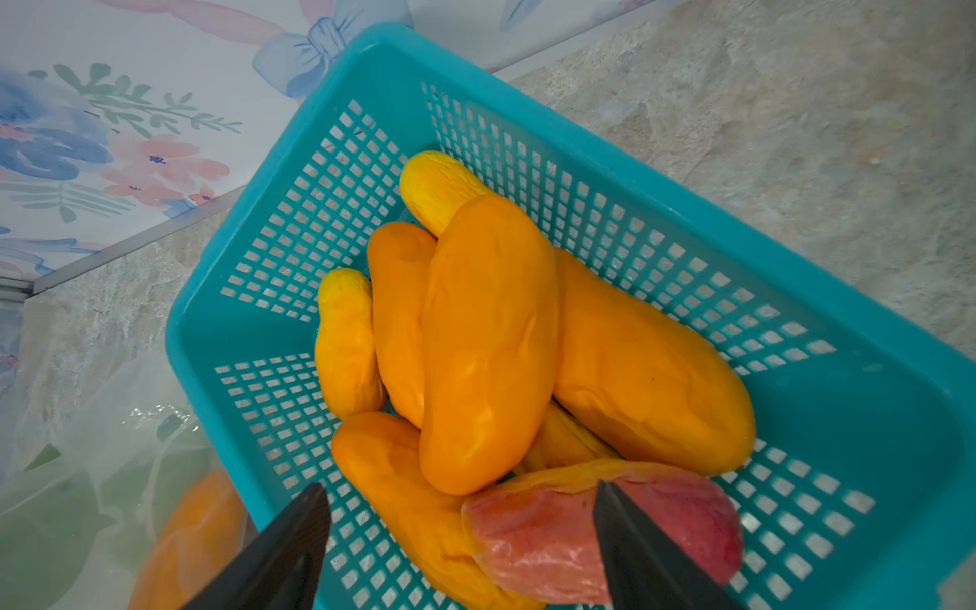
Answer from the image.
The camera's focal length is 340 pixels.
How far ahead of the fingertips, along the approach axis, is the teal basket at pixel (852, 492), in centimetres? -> Approximately 3.0 centimetres
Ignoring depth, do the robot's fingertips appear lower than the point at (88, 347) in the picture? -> Yes
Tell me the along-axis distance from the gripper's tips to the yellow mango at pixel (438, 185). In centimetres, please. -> Approximately 19.8 centimetres
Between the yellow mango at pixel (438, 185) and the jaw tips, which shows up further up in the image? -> The yellow mango at pixel (438, 185)
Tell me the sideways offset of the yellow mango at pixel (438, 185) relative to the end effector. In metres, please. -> Left: 0.023 metres
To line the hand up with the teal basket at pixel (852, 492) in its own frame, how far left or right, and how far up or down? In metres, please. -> Right: 0.155 metres, then down: 0.036 metres
